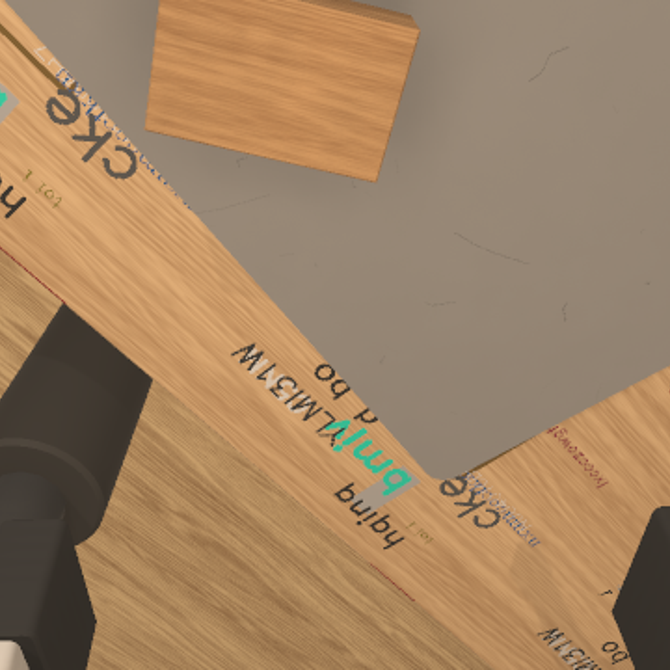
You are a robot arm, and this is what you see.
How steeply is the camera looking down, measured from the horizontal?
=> About 59°
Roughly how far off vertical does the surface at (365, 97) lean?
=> About 90°
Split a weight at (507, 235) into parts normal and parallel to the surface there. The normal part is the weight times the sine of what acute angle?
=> About 90°
